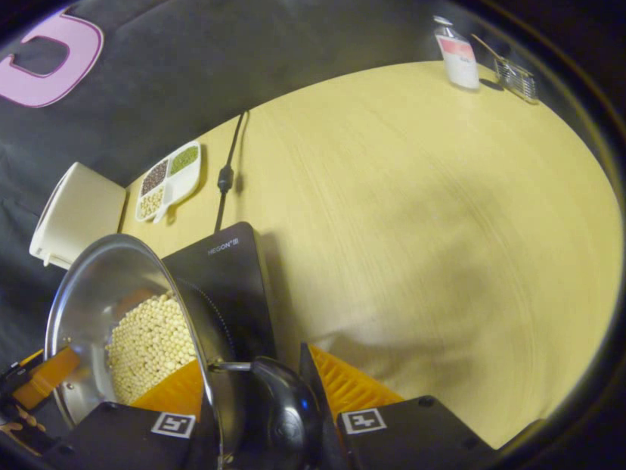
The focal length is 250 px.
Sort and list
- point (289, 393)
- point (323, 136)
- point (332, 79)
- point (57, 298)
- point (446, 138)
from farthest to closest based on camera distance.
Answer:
point (332, 79), point (323, 136), point (446, 138), point (57, 298), point (289, 393)

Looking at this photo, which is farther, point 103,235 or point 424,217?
point 103,235

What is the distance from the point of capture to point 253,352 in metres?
0.158

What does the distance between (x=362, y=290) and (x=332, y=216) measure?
9.2cm

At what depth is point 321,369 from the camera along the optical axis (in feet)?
0.347

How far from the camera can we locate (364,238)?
234 millimetres

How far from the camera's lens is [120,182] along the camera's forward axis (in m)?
0.416

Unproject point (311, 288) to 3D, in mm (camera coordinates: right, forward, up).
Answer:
(-1, 226, -58)

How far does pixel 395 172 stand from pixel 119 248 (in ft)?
0.942

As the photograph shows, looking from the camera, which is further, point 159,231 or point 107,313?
point 159,231

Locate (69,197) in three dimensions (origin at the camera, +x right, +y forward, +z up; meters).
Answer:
(-0.423, 0.263, 0.092)

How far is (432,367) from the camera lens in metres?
0.159

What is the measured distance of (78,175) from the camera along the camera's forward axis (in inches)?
11.48

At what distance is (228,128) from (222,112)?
0.043 m

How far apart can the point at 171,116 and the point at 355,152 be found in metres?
0.343

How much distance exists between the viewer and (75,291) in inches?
6.33

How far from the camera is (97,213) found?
1.077ft

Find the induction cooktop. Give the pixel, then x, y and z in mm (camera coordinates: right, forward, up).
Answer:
(224, 278), at (-74, 193, -42)
